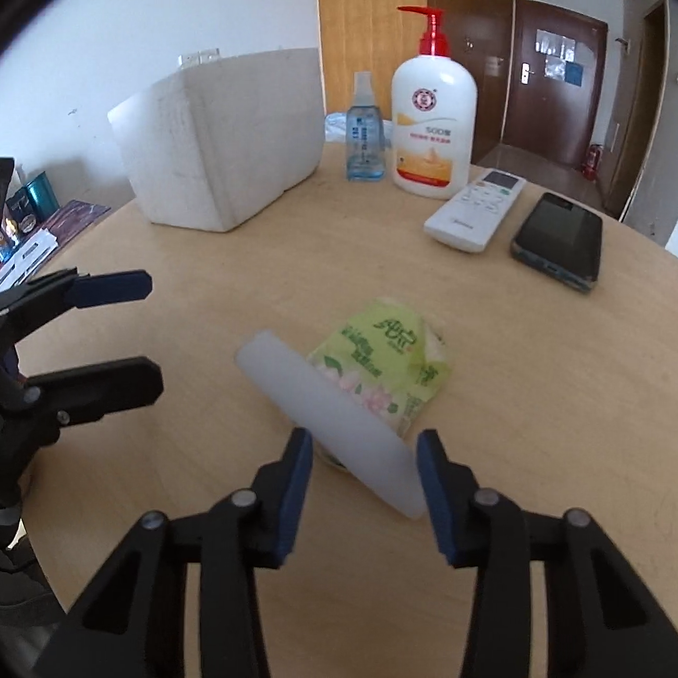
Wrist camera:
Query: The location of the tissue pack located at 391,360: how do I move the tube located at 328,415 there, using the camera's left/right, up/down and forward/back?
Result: Right: 2.5 cm, up: 2.1 cm, forward: 1.2 cm
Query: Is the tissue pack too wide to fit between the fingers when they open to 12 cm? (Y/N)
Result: N
